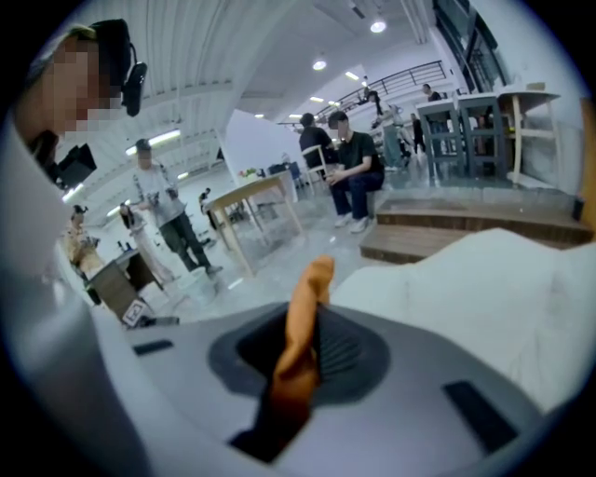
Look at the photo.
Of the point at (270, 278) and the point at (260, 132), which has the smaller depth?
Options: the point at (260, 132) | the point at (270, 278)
the point at (270, 278)
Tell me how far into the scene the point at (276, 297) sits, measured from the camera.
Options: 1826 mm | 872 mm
872 mm
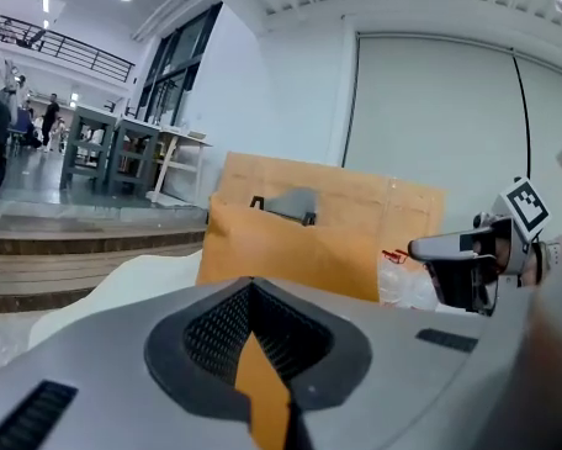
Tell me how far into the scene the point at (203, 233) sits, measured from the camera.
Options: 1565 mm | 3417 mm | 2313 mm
1565 mm
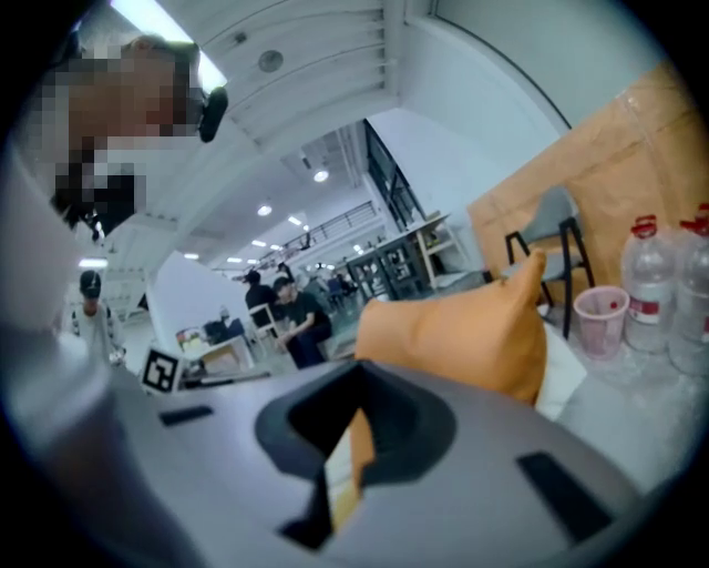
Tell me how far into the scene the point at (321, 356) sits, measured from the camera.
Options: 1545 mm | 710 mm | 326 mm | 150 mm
1545 mm
